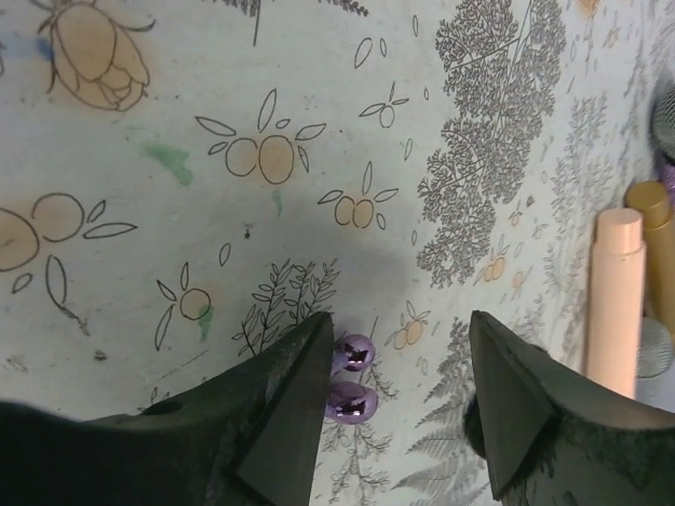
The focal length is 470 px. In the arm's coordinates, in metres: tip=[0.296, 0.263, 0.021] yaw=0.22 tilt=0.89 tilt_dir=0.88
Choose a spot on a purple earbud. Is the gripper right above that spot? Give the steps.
Purple earbud: at (352, 402)
Going straight down, the gripper lands at: (360, 302)
Error right in the picture ≈ -0.016 m
Error up in the picture ≈ -0.028 m
Picture right, in the arm's axes = (cos(yaw), sin(yaw)) = (cos(0.22), sin(0.22)) = (0.976, 0.218)
Picture up, in the arm's axes = (-sin(yaw), cos(yaw)) = (-0.218, 0.976)
Move = error right × picture right + error up × picture up = -0.016 × (0.976, 0.218) + (-0.028) × (-0.218, 0.976) = (-0.010, -0.031) m
Target = tip + move = (0.296, 0.263) + (-0.010, -0.031) = (0.286, 0.232) m
Length of the move = √((-0.010)² + (-0.031)²) = 0.033 m
Lined up (within 0.02 m)? 0.033 ≥ 0.02, so no
